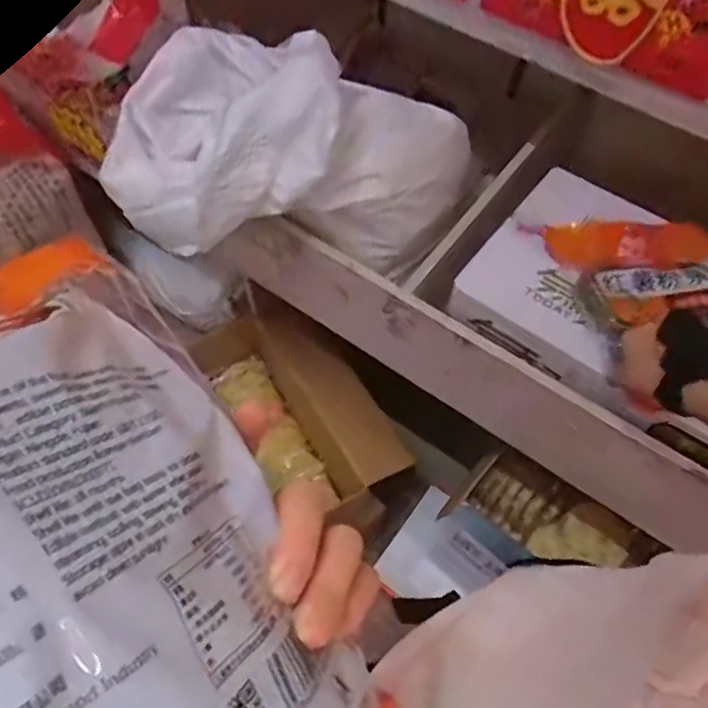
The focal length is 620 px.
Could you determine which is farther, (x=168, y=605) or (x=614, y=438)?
(x=614, y=438)

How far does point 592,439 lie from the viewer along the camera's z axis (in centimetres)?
77.6

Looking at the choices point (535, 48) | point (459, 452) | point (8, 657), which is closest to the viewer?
point (8, 657)

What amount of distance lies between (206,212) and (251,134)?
10.9 centimetres

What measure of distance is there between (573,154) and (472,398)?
40.2 centimetres

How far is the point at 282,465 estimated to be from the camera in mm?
1220

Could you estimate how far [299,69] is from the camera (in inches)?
25.71

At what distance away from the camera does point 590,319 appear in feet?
2.468

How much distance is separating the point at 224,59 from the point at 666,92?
0.554m

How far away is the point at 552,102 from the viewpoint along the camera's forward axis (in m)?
0.862

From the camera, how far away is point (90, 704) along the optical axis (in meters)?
0.143

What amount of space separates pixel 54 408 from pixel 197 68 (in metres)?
0.754

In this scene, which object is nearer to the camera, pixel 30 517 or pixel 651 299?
pixel 30 517

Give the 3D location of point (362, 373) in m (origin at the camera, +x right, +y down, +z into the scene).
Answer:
(0.018, 0.042, 1.322)

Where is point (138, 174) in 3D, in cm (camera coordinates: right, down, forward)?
(-27.7, -23.0, 80.3)

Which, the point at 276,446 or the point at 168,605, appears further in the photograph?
the point at 276,446

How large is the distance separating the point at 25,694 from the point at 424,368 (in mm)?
784

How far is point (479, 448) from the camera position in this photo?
135.4 cm

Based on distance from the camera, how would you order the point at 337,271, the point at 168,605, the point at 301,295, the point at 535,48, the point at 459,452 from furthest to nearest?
the point at 459,452, the point at 301,295, the point at 337,271, the point at 535,48, the point at 168,605

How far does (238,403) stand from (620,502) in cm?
71.7

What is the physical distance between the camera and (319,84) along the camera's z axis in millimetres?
675

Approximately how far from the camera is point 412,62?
1.091 meters

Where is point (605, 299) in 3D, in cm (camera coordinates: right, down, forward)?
(29.7, -6.5, 73.9)
